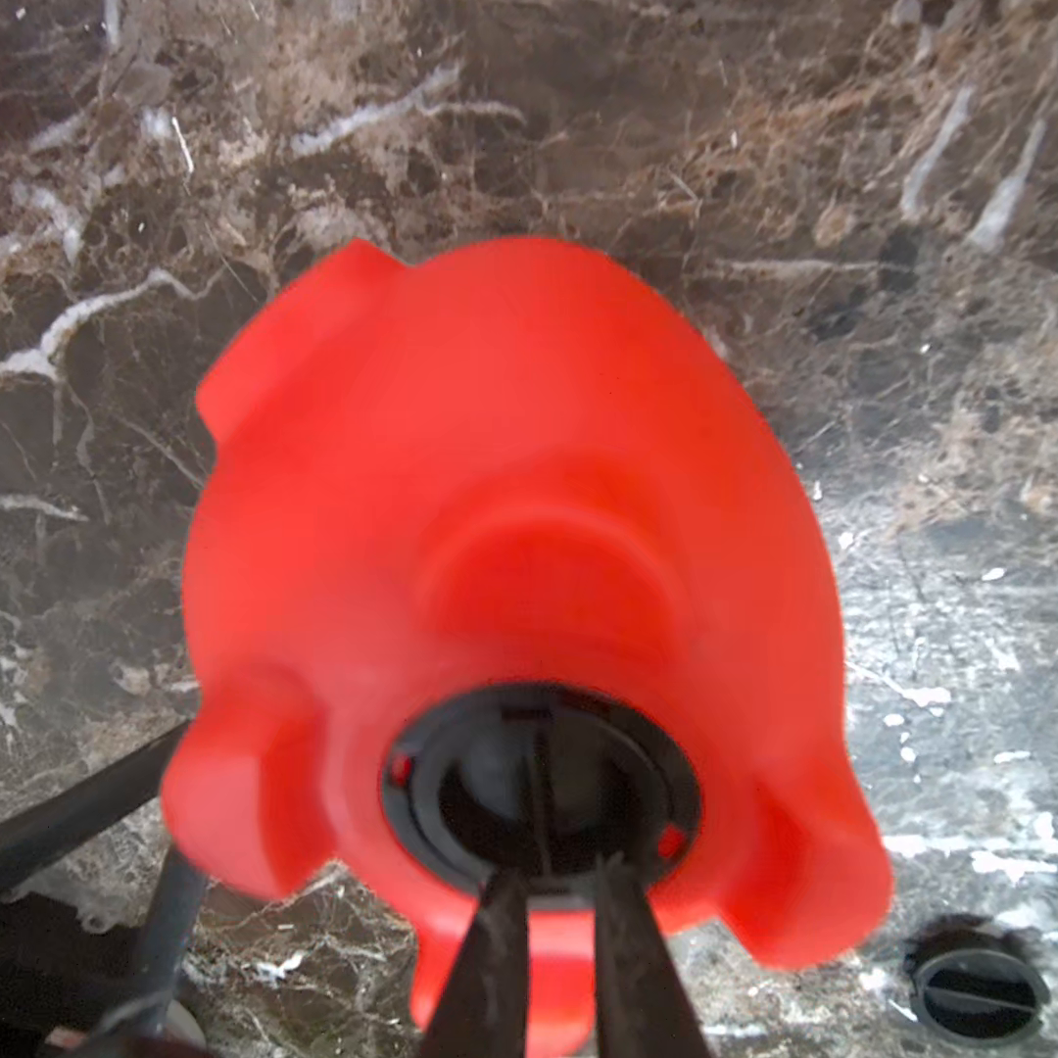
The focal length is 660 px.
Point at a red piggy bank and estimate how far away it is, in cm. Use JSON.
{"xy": [515, 637], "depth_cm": 8.0}
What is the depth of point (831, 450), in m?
0.158
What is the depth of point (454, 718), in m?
0.083
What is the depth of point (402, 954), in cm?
24.3
